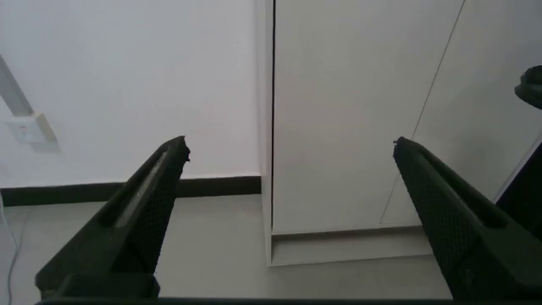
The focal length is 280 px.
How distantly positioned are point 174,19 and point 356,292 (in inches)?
28.43

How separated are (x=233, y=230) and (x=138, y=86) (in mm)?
429

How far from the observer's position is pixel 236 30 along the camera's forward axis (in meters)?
0.59

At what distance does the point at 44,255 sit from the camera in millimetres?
683

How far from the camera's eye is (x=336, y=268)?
2.219ft

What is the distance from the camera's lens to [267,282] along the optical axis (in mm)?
647

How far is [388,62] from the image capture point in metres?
0.39

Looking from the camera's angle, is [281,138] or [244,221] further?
[244,221]

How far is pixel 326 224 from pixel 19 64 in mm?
742

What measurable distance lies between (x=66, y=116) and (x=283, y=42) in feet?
1.94

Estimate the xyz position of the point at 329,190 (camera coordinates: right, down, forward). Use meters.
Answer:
(0.115, 0.066, 0.525)

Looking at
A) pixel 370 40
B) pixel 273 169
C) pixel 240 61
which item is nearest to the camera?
pixel 370 40

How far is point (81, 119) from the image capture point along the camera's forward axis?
66.6cm

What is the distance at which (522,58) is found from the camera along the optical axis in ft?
1.29

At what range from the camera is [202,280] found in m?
0.65

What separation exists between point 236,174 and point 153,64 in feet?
1.17

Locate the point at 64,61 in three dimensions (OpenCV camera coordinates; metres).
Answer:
(-0.443, -0.204, 0.594)

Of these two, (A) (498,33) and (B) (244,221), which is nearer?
(A) (498,33)

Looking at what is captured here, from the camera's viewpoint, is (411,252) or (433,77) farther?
(411,252)

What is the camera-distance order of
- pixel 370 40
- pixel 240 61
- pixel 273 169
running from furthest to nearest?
pixel 240 61 > pixel 273 169 > pixel 370 40

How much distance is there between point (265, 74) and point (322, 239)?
0.49 metres

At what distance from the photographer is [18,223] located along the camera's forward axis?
0.75 meters

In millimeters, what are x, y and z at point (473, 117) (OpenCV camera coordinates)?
(335, -62, 447)
